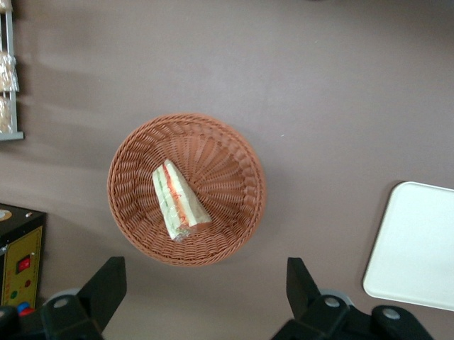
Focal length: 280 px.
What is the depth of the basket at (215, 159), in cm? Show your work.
Physical size ≈ 28.9 cm
Opposite edges: (108, 189), (265, 189)
Size in the image = 265 - 108 = 157 px
Depth = focal length · physical size / size in the image = 280 · 28.9 / 157 = 51.5 cm
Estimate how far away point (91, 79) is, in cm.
52.2
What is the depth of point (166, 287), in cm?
60.6
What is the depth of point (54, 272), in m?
0.601
